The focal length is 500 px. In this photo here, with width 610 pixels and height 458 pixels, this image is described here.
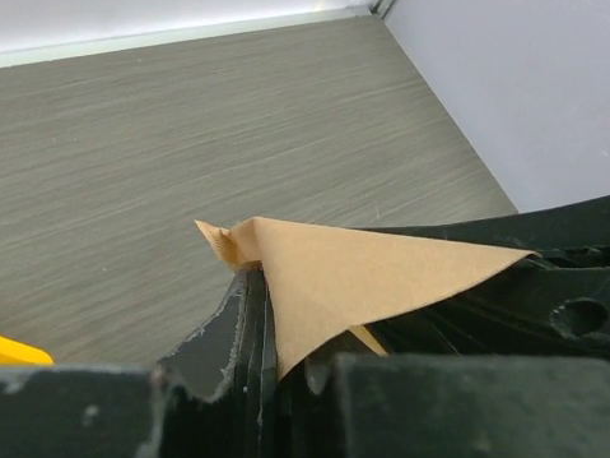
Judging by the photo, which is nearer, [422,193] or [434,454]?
[434,454]

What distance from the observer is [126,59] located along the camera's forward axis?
1.989 ft

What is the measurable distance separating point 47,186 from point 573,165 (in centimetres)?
67.7

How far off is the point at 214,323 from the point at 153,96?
0.554m

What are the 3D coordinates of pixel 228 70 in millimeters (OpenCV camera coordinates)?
(-102, -212, 663)

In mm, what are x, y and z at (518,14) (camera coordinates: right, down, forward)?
(302, -302, 707)

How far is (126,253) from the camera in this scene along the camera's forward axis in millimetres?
499

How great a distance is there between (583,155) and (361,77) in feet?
1.091

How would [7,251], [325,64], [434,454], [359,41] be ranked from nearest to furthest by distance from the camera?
1. [434,454]
2. [7,251]
3. [325,64]
4. [359,41]

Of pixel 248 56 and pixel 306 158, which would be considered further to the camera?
pixel 248 56

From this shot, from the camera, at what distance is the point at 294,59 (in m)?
0.724

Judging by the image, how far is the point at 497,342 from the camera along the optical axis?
107 millimetres

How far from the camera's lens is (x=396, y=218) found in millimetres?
662

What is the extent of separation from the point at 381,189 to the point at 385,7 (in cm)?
38.6

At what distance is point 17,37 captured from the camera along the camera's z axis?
54.6cm

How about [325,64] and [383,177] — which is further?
[325,64]

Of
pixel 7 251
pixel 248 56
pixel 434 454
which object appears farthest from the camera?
pixel 248 56

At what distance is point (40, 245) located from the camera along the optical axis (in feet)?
1.535

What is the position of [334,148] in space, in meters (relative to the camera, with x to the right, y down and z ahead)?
(0.039, -0.108, 0.674)

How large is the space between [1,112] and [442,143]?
58.9 cm

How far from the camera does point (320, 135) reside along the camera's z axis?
67.5cm

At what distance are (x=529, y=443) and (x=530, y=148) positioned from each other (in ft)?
2.635

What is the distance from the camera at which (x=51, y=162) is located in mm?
509
